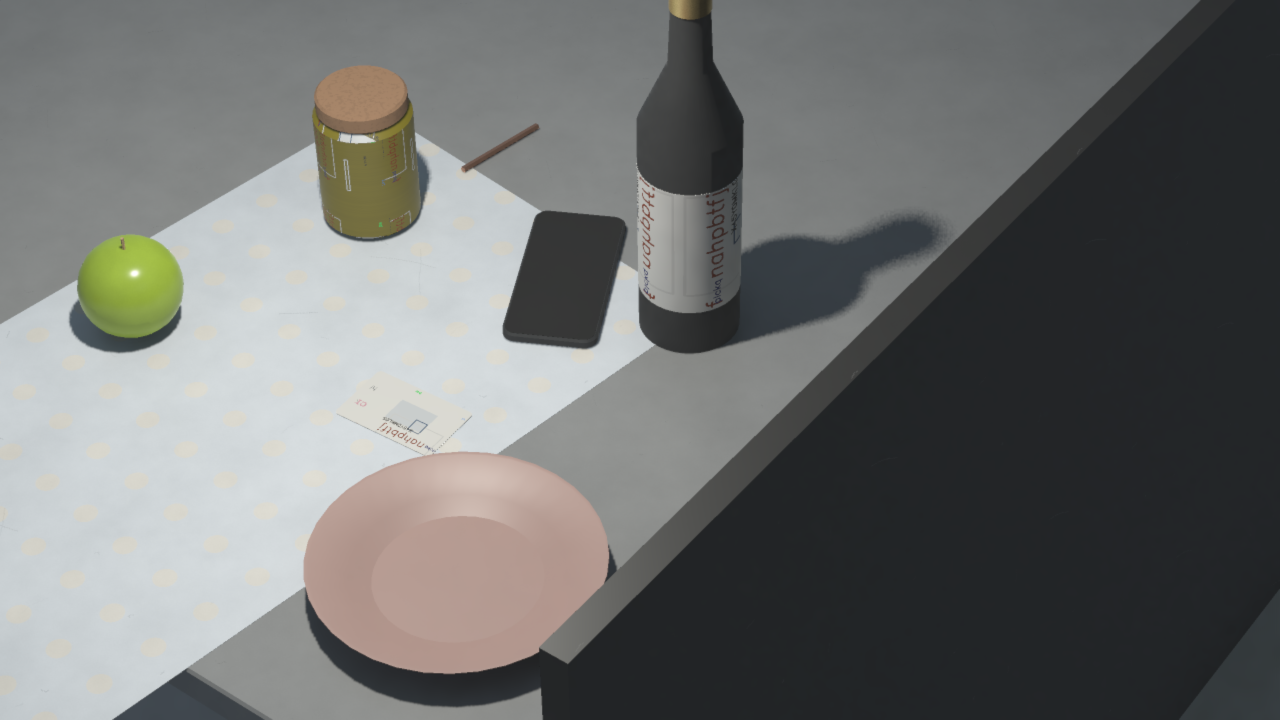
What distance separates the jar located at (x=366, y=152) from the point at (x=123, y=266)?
Roughly 0.20 m

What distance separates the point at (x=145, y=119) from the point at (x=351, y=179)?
Roughly 0.26 m

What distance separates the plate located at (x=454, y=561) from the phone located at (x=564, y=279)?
Roughly 0.30 m

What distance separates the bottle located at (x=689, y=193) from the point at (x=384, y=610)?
Roughly 0.36 m

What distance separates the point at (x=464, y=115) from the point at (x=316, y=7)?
Roughly 0.21 m

